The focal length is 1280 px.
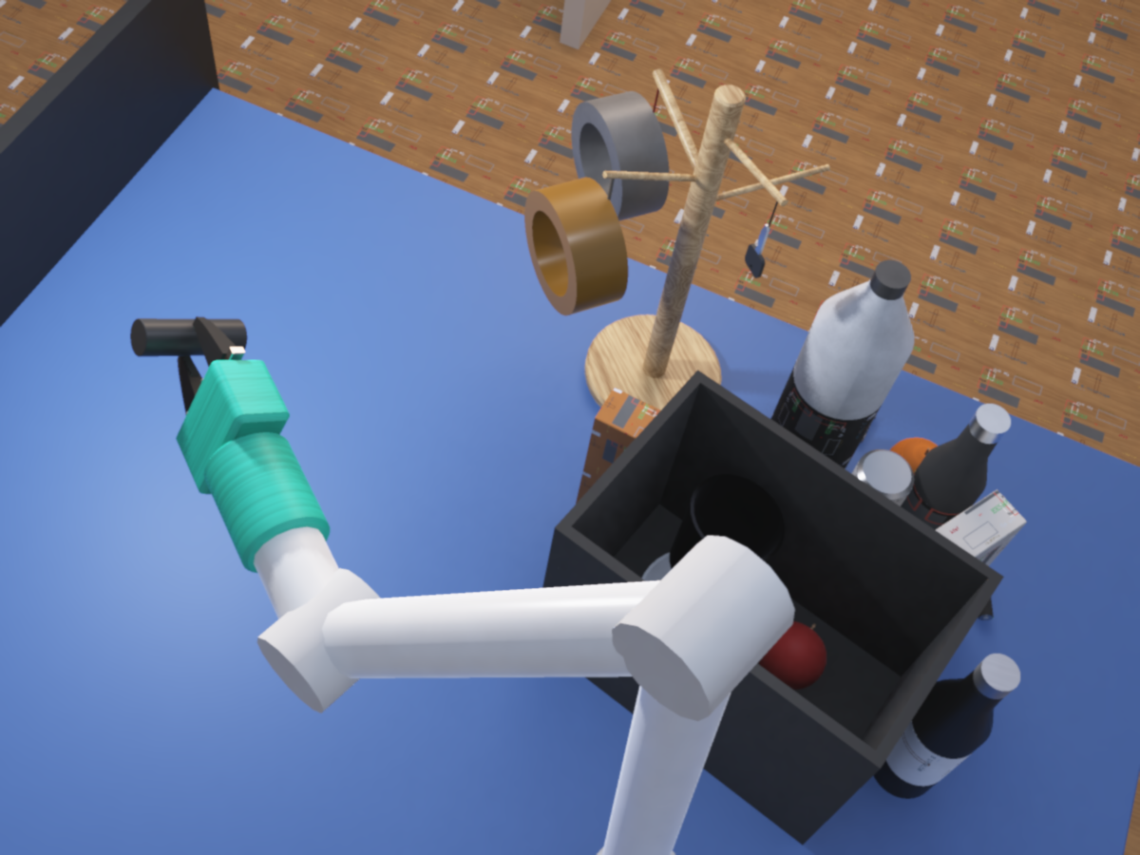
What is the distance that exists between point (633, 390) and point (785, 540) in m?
0.249

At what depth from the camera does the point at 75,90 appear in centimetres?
126.5

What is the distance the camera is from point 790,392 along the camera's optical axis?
1194mm

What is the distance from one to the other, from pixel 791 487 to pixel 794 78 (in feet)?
6.116

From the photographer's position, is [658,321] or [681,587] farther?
[658,321]

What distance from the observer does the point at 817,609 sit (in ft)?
3.993

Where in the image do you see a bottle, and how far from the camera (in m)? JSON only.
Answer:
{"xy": [848, 364], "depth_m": 1.100}

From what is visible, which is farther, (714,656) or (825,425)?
(825,425)

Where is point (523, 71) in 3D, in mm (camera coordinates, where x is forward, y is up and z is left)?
(2691, 746, 97)

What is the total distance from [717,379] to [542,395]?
0.607ft

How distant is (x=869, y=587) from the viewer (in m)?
1.136

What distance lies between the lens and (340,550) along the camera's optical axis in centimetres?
121.5

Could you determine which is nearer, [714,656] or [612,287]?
[714,656]

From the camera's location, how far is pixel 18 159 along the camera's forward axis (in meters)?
1.224

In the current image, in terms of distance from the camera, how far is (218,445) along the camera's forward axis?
33.09 inches

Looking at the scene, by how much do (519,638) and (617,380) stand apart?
69.7cm

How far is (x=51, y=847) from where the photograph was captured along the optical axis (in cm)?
104.8

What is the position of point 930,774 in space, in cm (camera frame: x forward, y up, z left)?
(108.3, -29.3, -30.4)
